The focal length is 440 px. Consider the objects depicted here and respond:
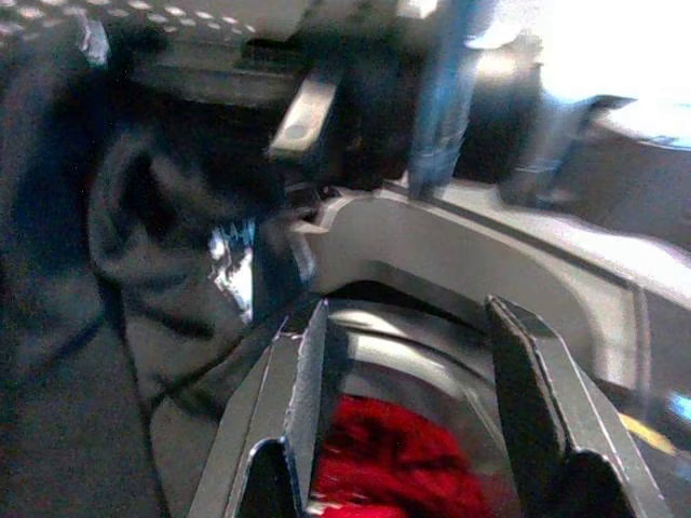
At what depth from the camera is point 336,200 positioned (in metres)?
0.39

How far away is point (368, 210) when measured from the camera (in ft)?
1.24

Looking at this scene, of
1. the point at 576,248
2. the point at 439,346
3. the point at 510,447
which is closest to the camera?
the point at 510,447

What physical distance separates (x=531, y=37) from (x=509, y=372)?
0.09 metres

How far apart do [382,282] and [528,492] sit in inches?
12.87

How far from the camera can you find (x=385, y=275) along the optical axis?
1.306 ft

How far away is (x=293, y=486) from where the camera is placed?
0.07 meters

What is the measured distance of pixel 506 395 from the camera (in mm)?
91

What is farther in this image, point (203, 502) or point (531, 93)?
point (531, 93)

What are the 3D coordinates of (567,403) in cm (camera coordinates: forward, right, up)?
(7.0, 3.5, -2.3)

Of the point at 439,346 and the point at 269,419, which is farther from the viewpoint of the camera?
the point at 439,346

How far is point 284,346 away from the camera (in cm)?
8.4

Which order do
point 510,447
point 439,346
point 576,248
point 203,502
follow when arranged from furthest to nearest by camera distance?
1. point 439,346
2. point 576,248
3. point 510,447
4. point 203,502

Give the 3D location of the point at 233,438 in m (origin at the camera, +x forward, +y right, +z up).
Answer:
(0.069, -0.018, -0.028)

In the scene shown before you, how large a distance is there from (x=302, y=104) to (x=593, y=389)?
8.3cm

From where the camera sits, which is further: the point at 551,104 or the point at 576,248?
the point at 576,248

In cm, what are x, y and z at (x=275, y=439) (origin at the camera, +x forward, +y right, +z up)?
(6.7, -1.1, -2.8)

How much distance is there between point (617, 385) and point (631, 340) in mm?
32

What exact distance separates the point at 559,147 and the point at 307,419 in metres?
0.10

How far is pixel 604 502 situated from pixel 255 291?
6.54 inches

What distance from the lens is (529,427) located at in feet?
0.26

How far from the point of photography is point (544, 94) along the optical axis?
0.384 ft

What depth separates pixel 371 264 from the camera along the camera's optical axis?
0.40 m
